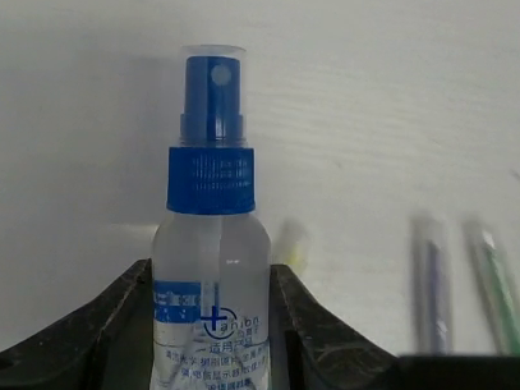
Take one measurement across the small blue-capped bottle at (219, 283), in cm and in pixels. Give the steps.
Physical size ~ 3.0 cm
Edges: (153, 283), (267, 283)
Apparent size = 267 - 153 = 114 px
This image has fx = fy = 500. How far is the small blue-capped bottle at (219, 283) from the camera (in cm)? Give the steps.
Distance = focal length * physical size / apparent size = 500 * 3.0 / 114 = 13.2 cm
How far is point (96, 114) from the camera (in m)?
0.152
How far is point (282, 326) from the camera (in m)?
0.102
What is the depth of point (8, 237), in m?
0.157
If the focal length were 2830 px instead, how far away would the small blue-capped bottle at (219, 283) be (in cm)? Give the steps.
Distance = focal length * physical size / apparent size = 2830 * 3.0 / 114 = 74.5 cm
